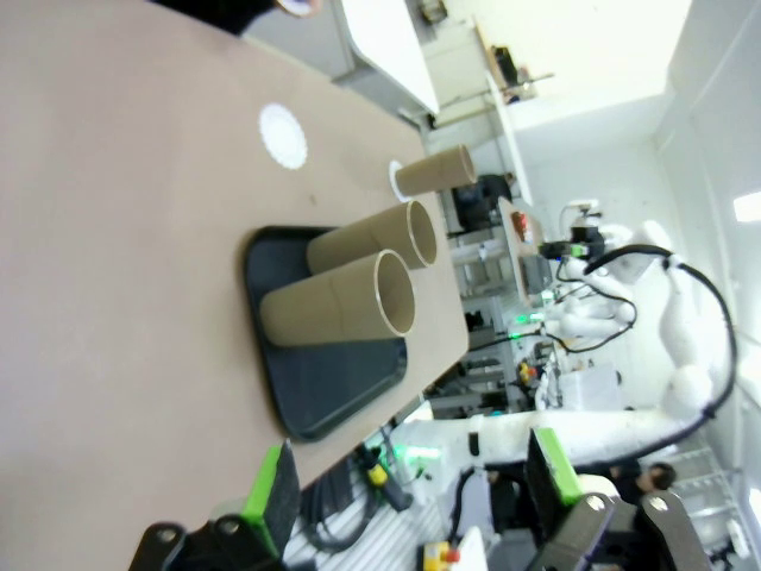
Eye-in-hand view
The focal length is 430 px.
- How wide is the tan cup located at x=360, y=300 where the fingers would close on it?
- 7.2 centimetres
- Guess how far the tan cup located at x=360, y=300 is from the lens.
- 39.1 centimetres
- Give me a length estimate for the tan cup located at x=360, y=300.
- 16.6 centimetres
